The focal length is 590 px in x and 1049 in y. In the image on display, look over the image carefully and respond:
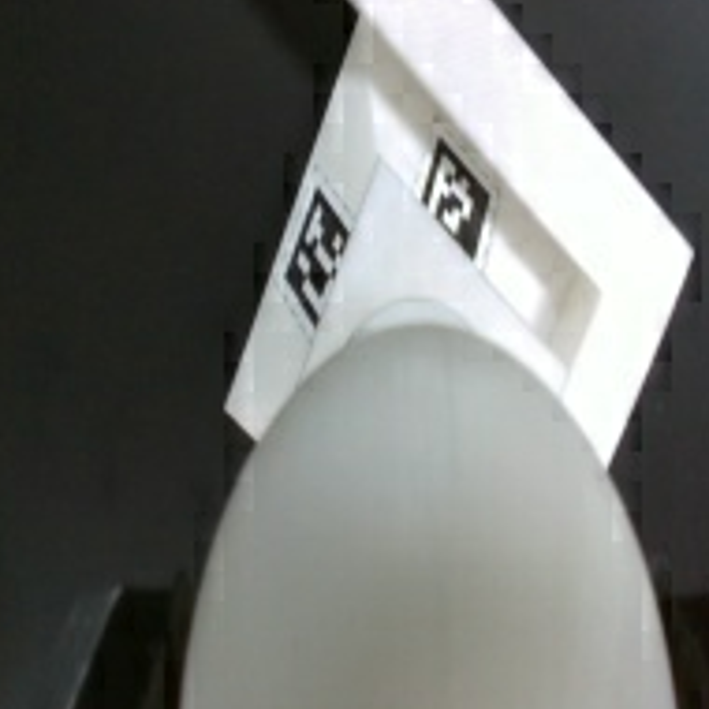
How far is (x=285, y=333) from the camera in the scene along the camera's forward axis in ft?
0.625

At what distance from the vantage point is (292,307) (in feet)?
0.619

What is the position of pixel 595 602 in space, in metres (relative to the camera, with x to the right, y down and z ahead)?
(0.028, 0.016, 0.067)

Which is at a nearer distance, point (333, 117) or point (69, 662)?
point (69, 662)

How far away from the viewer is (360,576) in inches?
2.63

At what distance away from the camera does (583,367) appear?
177 millimetres

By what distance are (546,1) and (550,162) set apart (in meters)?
0.041

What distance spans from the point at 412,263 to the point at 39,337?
0.458 ft

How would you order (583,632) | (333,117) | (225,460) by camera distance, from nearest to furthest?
1. (583,632)
2. (333,117)
3. (225,460)

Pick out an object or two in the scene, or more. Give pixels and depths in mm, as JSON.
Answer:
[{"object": "bulb", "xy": [423, 535], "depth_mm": 67}]

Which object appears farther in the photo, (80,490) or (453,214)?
(80,490)

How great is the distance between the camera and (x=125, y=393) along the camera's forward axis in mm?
210

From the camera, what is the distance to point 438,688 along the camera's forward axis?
65mm

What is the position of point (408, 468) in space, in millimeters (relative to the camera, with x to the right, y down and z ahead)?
(6, 8, 69)

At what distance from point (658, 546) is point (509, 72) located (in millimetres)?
122

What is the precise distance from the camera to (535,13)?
0.623 ft

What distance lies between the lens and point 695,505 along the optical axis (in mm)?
214
